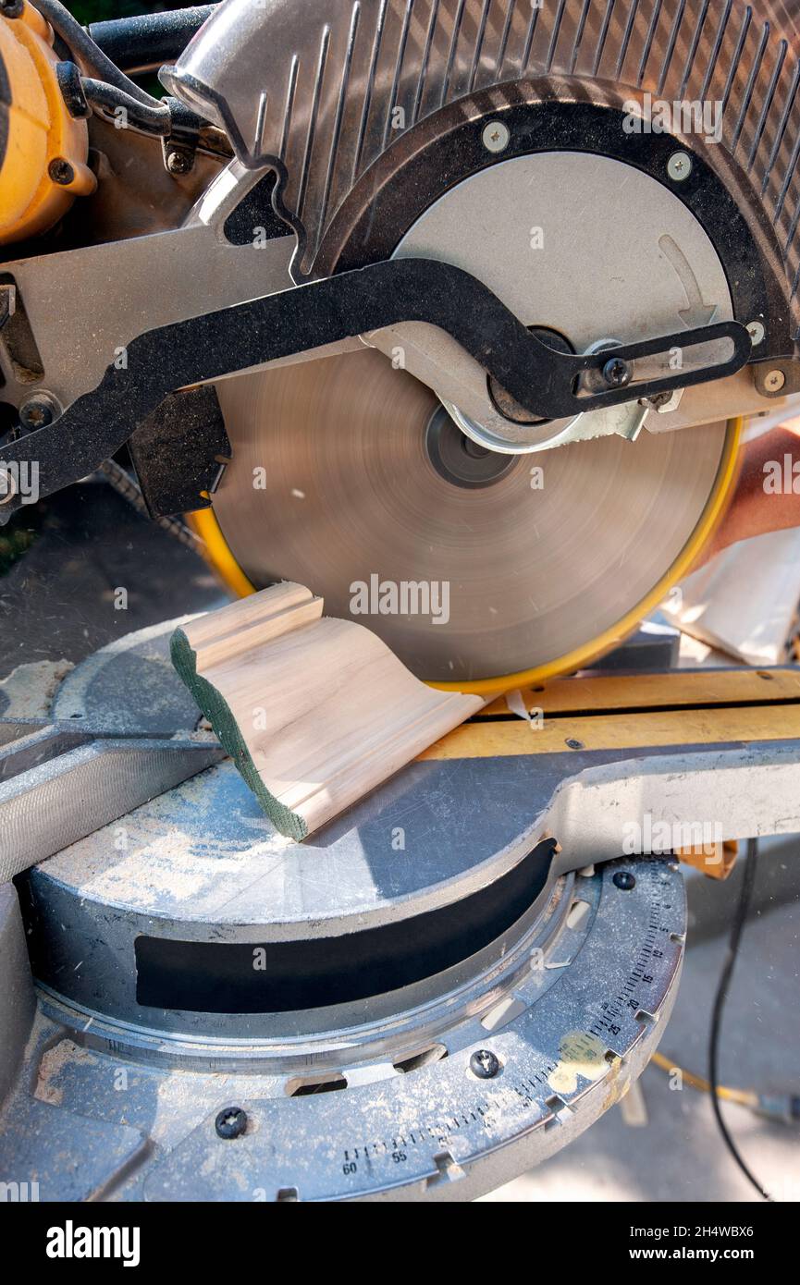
Judging by the image, how wide do you think the wood molding is? Answer: 3.9 in.
Where along the depth axis is the wood molding, counting from the camera? Answer: 26.2 in.
